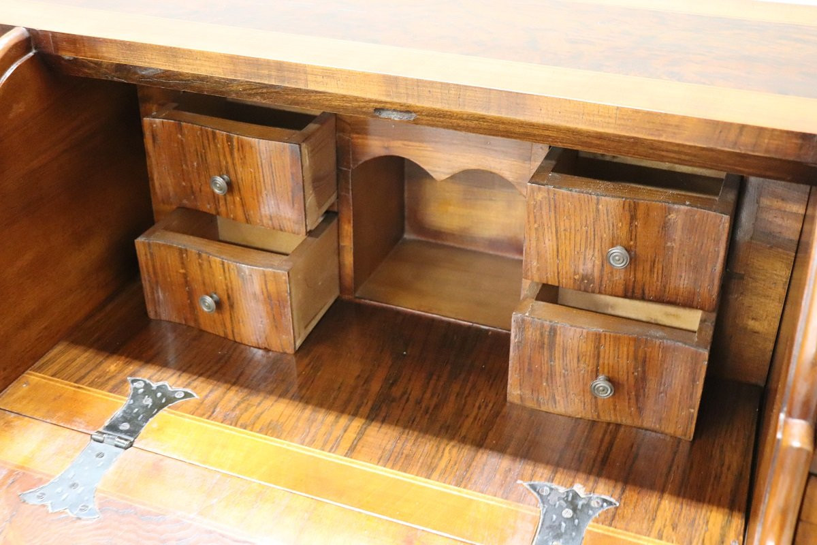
The Euclidean distance from the curved cutout in wood near (441, 148) to the small wooden drawer near (628, 229) measures 0.25 m.
Physically, the curved cutout in wood near (441, 148) is about 0.23 m in length.
Judging by eye, the curved cutout in wood near (441, 148) is 1.53 m from the camera.
